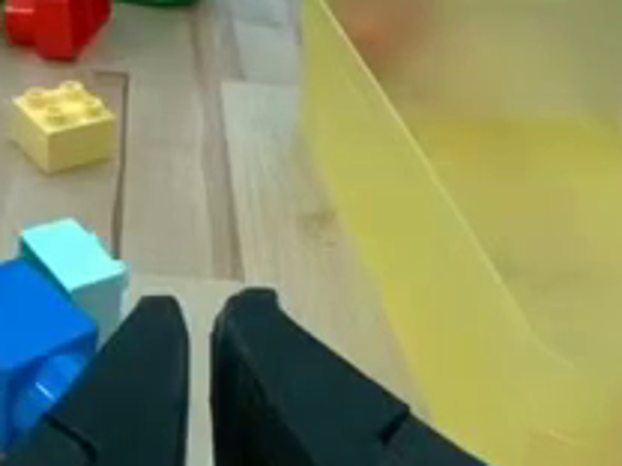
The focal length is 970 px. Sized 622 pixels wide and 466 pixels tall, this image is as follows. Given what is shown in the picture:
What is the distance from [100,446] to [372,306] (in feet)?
0.92

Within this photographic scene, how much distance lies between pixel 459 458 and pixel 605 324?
1.000 feet

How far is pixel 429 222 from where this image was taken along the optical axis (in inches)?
11.51

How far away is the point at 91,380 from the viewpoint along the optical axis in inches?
3.19

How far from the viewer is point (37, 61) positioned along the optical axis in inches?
17.70

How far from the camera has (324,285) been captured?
1.149 ft

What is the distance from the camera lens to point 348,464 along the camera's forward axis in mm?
70

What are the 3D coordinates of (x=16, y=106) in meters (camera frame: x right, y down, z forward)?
(-0.120, -0.051, 0.379)

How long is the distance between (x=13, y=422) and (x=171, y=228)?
0.12 meters

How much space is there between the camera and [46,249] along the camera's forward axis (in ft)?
0.93

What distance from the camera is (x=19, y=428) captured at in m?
0.25

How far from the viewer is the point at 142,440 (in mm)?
70

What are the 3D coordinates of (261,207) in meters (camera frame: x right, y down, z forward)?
(-0.021, -0.010, 0.382)

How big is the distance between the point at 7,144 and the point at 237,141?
3.90 inches

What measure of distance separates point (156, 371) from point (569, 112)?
42.8 centimetres

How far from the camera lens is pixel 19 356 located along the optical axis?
0.25 metres

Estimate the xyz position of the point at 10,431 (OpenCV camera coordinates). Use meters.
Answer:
(-0.080, 0.053, 0.252)

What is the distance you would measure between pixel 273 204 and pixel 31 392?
0.16 m
